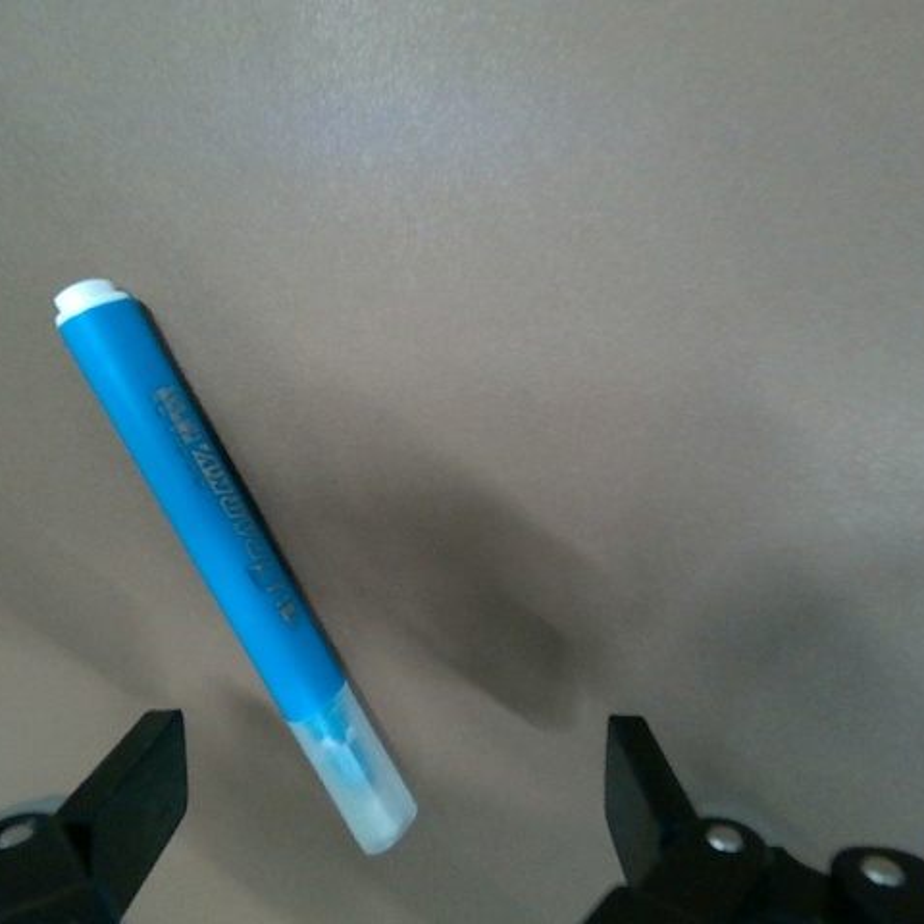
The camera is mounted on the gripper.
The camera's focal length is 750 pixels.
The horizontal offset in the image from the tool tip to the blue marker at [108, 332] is 54 millimetres left.
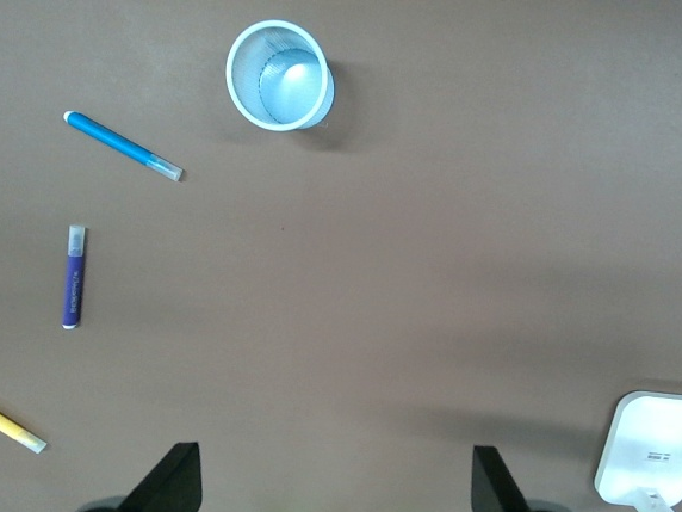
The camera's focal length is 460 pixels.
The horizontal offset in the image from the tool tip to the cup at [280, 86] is 82 millimetres left.
